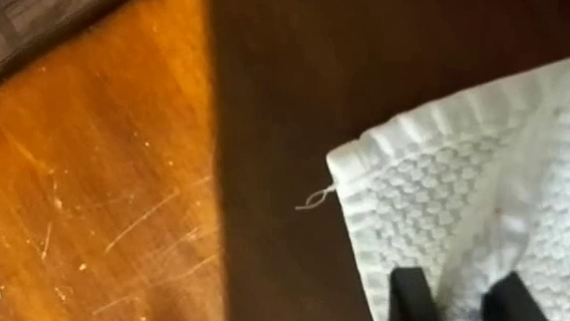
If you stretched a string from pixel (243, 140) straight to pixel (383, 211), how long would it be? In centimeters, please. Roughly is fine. 5
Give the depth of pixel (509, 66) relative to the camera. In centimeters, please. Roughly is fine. 19
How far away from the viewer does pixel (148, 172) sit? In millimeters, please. 225
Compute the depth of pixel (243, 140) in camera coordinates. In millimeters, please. 213
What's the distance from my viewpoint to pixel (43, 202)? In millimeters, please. 239
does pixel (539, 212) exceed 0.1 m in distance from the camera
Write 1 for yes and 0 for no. 1
